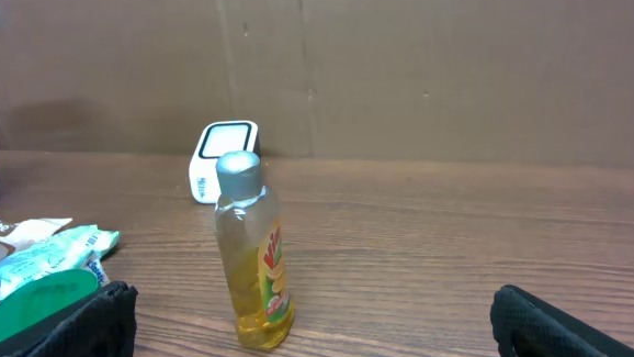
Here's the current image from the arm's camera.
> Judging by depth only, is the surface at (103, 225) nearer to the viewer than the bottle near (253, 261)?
No.
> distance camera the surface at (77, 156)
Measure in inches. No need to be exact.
About 30 inches.
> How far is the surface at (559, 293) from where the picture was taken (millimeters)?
About 326 millimeters.
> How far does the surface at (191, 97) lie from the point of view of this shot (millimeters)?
About 664 millimeters.
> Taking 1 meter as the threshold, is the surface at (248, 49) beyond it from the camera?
No.
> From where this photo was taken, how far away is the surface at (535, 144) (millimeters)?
About 552 millimeters.
